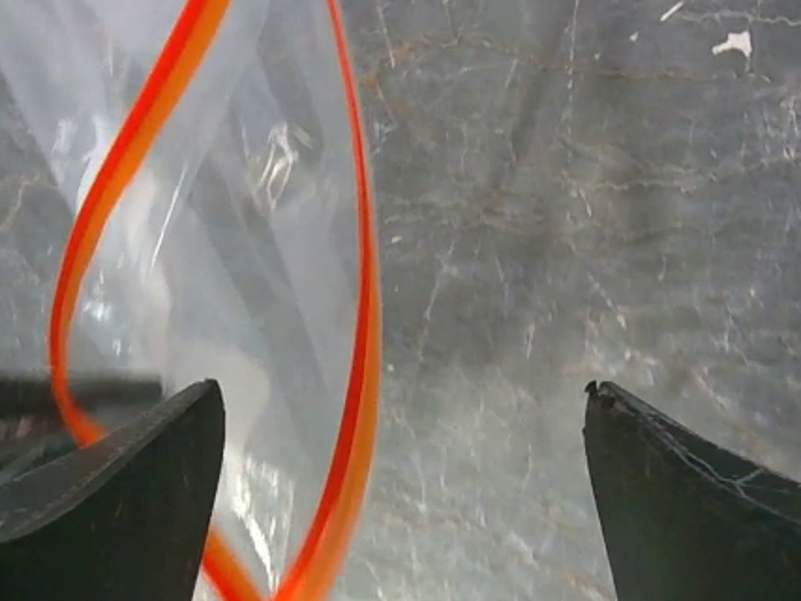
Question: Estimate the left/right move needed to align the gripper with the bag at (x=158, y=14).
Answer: That's 116 mm to the left.

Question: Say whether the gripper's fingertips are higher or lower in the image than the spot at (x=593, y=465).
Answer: In the image, the gripper's fingertips appear higher than the spot at (x=593, y=465).

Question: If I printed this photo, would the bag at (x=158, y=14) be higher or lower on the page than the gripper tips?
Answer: In the photo, the bag at (x=158, y=14) appears higher than the gripper tips.

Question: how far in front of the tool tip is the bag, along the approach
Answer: Still 243 mm.

